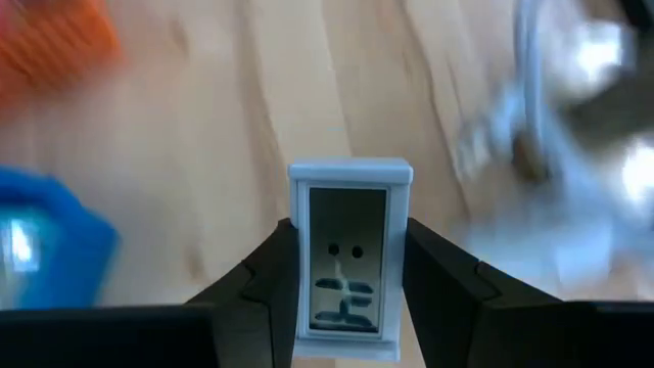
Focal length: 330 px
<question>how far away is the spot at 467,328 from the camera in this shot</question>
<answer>63 millimeters</answer>
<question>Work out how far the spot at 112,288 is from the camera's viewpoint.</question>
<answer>178 millimeters</answer>
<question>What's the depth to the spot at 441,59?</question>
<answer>202 millimeters</answer>
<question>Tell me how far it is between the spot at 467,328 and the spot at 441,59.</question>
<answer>178 millimeters</answer>
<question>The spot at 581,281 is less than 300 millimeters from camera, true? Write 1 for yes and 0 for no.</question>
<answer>1</answer>
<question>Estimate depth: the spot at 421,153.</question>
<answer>191 millimeters</answer>
